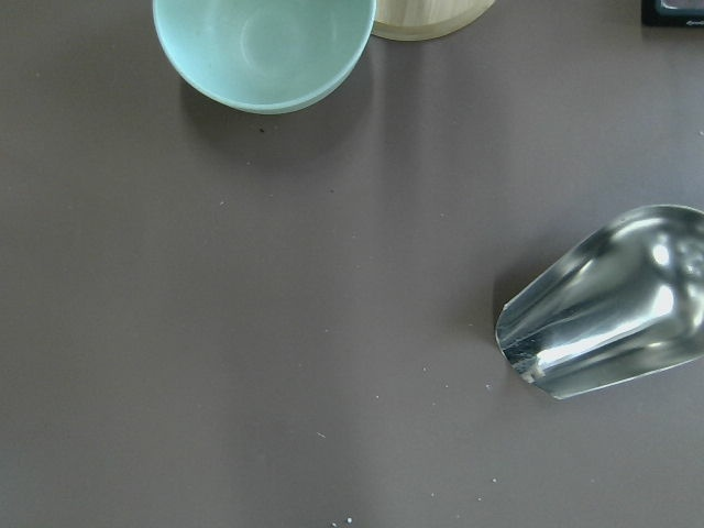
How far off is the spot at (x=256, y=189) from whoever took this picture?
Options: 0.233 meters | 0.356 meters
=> 0.356 meters
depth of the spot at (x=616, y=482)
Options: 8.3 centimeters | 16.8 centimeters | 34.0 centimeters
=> 34.0 centimeters
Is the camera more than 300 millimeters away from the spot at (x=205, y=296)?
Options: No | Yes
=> Yes
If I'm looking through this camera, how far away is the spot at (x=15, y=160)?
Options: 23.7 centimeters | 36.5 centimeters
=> 36.5 centimeters
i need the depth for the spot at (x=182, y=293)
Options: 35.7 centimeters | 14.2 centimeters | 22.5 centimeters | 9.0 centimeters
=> 35.7 centimeters
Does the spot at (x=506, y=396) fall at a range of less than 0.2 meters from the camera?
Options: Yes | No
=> No
